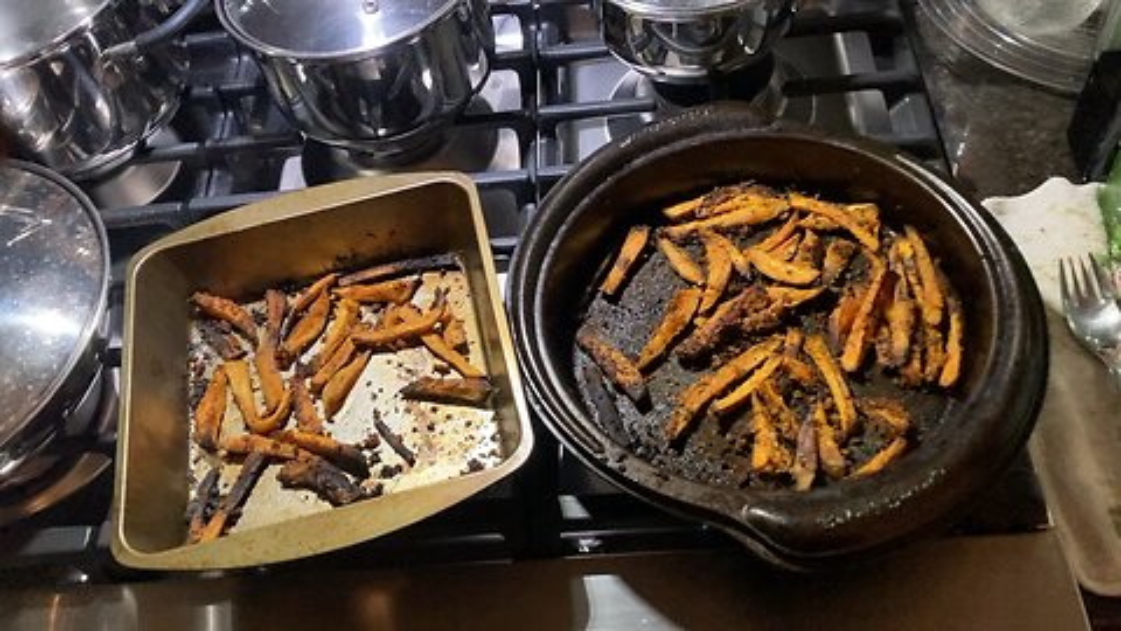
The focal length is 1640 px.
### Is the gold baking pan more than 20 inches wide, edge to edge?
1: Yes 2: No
2

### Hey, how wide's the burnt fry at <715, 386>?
0.5 inches

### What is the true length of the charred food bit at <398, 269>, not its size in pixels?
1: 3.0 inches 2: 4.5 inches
1

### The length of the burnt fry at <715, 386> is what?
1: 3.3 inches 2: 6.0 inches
1

